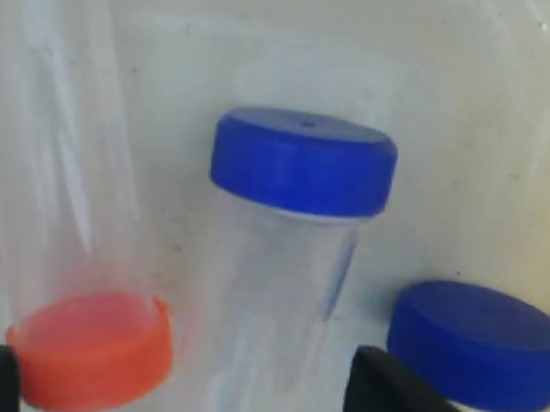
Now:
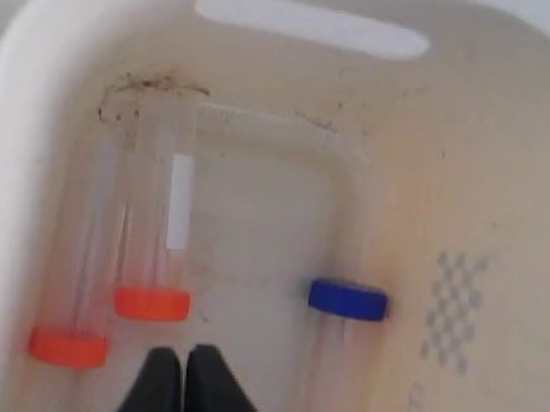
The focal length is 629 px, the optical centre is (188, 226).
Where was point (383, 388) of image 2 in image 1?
out of view
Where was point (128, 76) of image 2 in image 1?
out of view
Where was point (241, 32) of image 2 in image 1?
out of view
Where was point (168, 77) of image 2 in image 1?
out of view
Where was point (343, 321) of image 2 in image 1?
hidden
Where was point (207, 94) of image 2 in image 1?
out of view
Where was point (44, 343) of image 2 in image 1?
out of view
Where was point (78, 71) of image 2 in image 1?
out of view
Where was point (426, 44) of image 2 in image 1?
out of view
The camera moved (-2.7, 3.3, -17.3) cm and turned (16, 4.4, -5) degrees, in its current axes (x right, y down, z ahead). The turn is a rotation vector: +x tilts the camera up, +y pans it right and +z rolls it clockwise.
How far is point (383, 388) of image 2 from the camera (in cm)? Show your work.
Same point in image 1: out of view, so can't triangulate
Depth by eye ≈ 30.8 cm
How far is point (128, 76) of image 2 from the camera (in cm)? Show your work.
Same point in image 1: out of view, so can't triangulate
Depth by eye ≈ 29.6 cm
